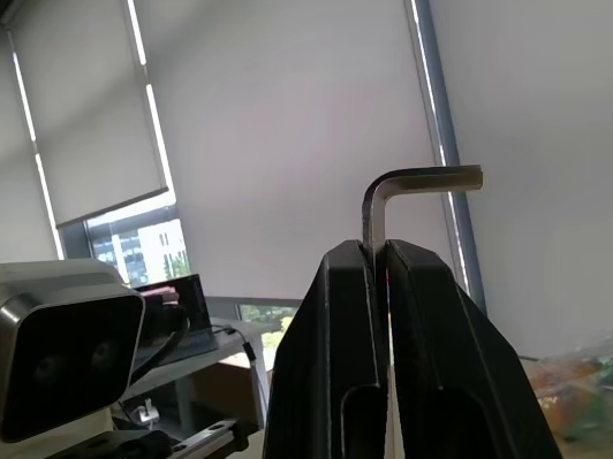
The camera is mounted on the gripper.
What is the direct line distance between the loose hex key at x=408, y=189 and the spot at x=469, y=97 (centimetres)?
roughly 87.1 centimetres
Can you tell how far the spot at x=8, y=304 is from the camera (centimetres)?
11.6 centimetres, roughly.
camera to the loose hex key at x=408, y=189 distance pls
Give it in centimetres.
Roughly 10.1 centimetres from the viewpoint.
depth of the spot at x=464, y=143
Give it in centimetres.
Roughly 90.2 centimetres.
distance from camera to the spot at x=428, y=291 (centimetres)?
It's about 7.2 centimetres away.
